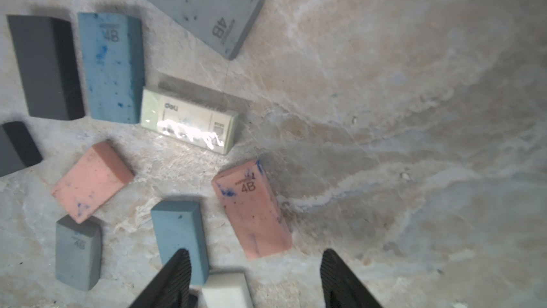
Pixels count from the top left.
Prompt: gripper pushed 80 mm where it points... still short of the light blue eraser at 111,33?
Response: No.

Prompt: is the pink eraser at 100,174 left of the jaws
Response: Yes.

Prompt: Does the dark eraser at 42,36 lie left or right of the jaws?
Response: Left.

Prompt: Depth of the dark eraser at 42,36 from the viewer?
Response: 99 mm.

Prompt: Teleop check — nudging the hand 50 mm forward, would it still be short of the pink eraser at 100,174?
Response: No.

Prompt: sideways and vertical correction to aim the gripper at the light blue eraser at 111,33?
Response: Left 64 mm and up 83 mm.

